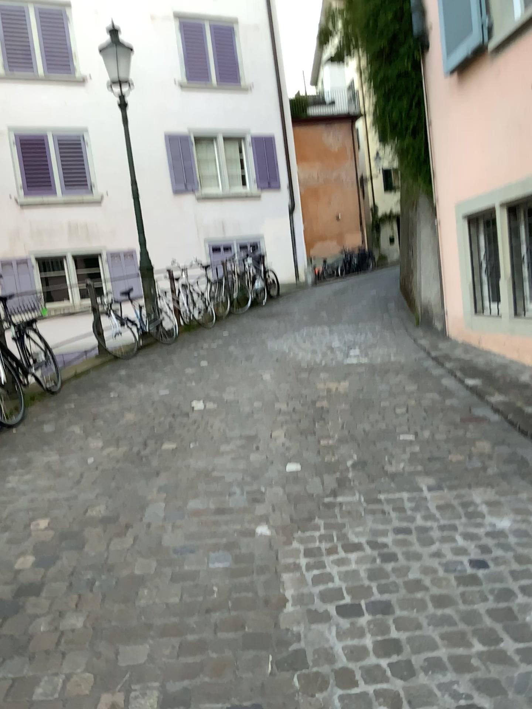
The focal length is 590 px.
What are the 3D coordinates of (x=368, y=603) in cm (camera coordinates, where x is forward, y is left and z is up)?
(206, -36, -90)

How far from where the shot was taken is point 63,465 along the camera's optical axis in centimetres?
358

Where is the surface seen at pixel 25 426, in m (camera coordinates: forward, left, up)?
(4.45, 1.81, -0.60)

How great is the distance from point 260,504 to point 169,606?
84 cm

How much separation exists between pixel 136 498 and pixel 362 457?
1.28 m

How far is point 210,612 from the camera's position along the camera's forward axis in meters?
2.09

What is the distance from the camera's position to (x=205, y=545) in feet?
8.30

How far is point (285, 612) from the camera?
6.77 feet

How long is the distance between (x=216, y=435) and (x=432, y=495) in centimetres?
163

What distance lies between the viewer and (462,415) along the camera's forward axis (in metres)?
3.89

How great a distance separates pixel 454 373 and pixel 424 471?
1.94 m

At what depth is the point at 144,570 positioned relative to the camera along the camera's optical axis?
2.37m

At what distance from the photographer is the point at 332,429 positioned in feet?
12.8

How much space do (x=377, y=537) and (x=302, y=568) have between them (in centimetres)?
37

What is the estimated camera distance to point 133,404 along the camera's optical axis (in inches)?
192

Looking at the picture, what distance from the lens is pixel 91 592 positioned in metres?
2.25

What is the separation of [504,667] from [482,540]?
2.32 ft

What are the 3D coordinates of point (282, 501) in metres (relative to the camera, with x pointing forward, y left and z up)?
(2.91, -0.09, -0.76)
